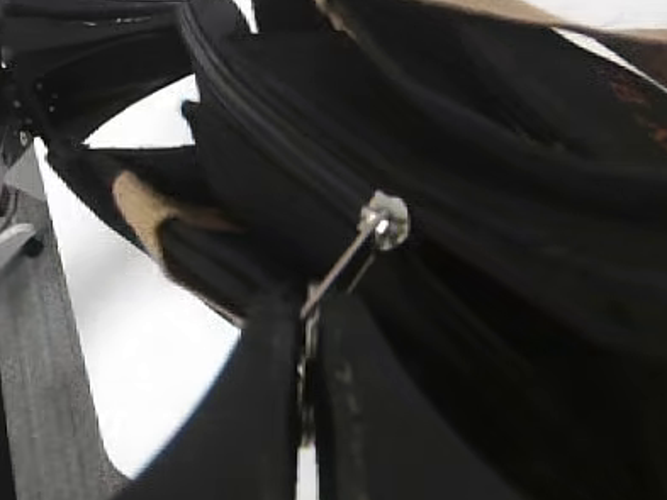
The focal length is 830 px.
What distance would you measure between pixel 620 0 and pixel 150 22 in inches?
7.95

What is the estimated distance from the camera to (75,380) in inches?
64.15

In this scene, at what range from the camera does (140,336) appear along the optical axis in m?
0.50

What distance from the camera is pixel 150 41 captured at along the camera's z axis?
33.4 cm

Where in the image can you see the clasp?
(381, 221)

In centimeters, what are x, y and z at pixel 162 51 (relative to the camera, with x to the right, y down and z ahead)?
(-7.1, -8.2, 33.8)

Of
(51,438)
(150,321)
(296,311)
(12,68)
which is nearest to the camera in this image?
(296,311)

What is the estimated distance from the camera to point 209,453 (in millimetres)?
80

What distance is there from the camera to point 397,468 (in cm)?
7.8

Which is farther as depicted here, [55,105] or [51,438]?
[51,438]

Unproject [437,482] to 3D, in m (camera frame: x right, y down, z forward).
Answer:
(0.009, 0.020, 0.076)

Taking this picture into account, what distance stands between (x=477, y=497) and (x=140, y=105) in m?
0.56

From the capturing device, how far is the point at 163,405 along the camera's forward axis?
46.3 centimetres

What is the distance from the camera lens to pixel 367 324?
10.7cm

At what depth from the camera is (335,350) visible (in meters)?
0.10

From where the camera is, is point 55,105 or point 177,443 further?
point 55,105
